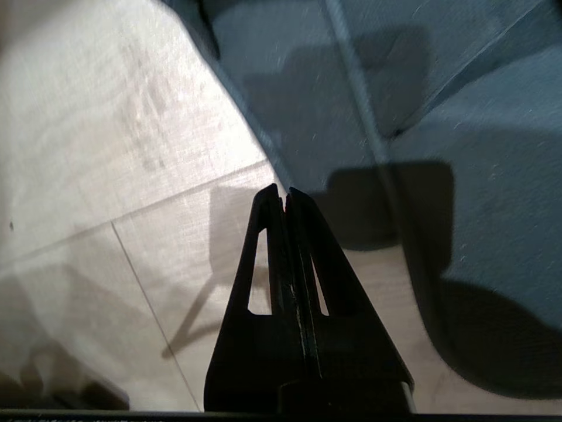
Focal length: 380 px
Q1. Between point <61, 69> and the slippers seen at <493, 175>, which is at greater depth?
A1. point <61, 69>

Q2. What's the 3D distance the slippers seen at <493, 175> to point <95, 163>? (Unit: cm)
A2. approximately 21.1 centimeters

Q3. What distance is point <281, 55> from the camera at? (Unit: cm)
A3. approximately 16.8 centimeters

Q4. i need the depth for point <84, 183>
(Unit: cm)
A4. approximately 23.1 centimeters

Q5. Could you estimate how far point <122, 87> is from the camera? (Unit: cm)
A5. approximately 20.5 centimeters

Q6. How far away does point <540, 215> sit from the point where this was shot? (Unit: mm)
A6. approximately 162 millimeters

